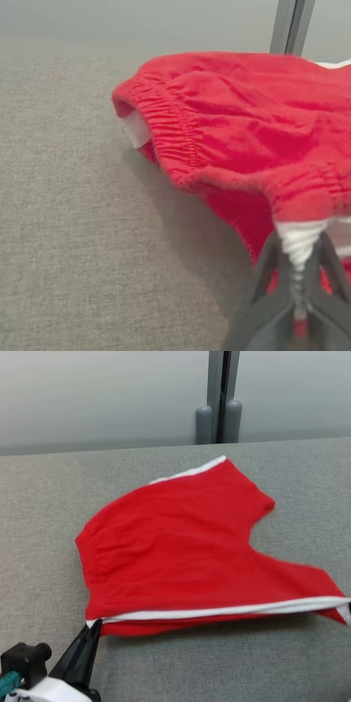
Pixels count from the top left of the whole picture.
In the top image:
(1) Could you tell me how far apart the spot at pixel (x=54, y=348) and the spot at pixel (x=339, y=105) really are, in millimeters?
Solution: 213mm
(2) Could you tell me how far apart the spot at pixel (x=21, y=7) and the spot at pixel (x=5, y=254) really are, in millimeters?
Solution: 545mm
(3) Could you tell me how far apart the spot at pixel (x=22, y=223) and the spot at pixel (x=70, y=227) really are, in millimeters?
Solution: 20mm
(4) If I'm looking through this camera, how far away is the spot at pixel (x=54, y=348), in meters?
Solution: Estimated at 0.167m.
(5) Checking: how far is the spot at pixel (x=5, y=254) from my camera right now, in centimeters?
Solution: Maybe 20.0cm.
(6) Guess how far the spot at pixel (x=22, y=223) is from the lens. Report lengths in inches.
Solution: Around 8.4in.
